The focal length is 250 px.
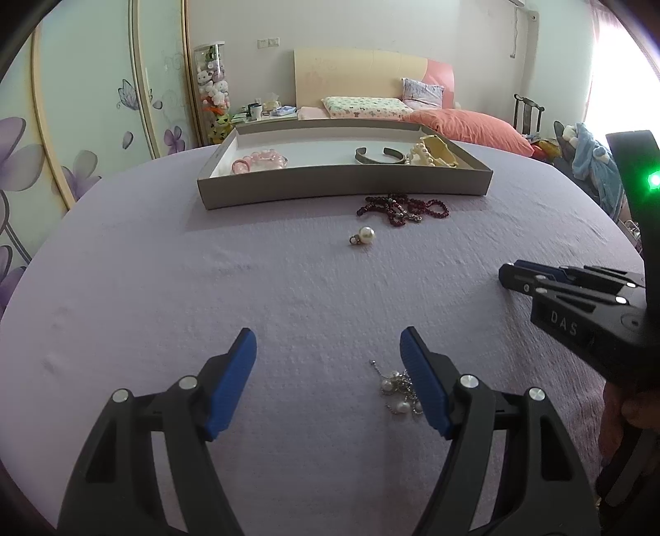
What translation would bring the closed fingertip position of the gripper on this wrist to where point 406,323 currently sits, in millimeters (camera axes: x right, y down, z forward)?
(46, -3, 11)

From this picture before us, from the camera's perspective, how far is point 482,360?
0.400 ft

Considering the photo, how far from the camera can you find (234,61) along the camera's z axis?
4.564ft

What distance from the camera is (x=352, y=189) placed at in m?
0.233

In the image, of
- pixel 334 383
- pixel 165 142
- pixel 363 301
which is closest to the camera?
pixel 334 383

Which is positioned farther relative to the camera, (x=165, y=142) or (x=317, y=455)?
(x=165, y=142)

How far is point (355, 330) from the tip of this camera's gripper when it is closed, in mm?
18

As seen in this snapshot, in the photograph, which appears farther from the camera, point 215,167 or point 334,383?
point 215,167

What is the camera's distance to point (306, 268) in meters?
0.173

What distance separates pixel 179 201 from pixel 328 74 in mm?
1987

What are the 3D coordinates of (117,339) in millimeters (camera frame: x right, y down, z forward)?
(-147, 49, 126)

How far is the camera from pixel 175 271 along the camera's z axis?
171 mm

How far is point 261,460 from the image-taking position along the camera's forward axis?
8.9 cm

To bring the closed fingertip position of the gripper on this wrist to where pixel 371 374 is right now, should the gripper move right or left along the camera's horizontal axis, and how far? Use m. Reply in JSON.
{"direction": "right", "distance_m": 0.022}

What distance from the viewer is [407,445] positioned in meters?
0.094

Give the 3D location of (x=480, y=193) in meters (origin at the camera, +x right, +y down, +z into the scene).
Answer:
(0.180, -0.090, 0.252)

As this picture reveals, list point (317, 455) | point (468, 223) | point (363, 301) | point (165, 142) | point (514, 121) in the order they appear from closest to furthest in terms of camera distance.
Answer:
1. point (317, 455)
2. point (363, 301)
3. point (468, 223)
4. point (165, 142)
5. point (514, 121)

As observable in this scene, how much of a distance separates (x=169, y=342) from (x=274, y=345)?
0.068 m

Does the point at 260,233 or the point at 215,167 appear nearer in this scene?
the point at 260,233

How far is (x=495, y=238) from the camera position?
200 millimetres

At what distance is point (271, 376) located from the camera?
12.0 cm

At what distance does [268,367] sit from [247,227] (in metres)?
0.126

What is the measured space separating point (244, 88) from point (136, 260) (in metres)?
2.083

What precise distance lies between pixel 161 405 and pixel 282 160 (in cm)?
27.2

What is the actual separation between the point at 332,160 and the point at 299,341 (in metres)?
0.243

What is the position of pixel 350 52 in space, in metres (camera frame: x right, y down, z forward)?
(0.177, -1.733, 1.462)

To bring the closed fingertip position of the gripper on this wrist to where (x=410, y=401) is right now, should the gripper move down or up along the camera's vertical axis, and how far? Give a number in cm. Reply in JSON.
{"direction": "down", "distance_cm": 3.1}
